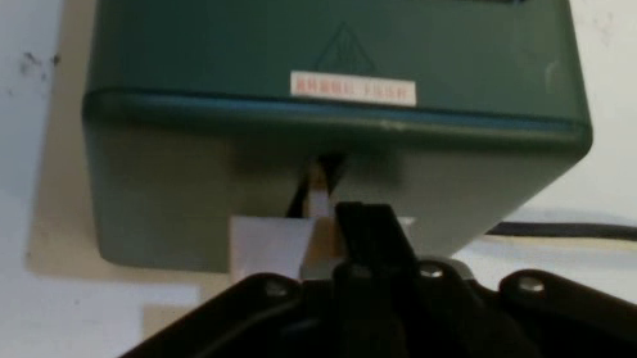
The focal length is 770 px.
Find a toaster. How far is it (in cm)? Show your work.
Pixel: (261, 53)
Endpoints: (94, 38), (574, 38)
Span in pixels = 574 - 94 = 480 px
Actual span: about 12.3 cm
Distance from the camera = focal length * actual span / span in pixels = 770 * 12.3 / 480 = 19.7 cm
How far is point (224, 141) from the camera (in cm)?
18.9
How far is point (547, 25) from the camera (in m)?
0.201
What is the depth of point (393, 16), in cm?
19.5
